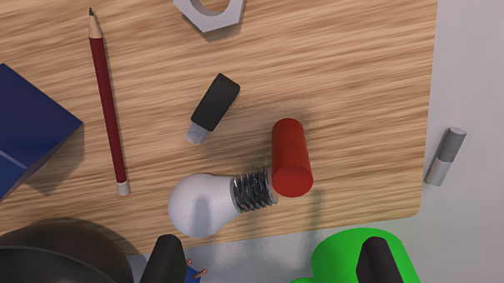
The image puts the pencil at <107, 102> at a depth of 18 cm.
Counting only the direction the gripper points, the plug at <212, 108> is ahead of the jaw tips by 9 cm.
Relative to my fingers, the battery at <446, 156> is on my right.
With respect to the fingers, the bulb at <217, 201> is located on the left.
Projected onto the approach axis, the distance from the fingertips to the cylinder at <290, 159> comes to 5 cm.
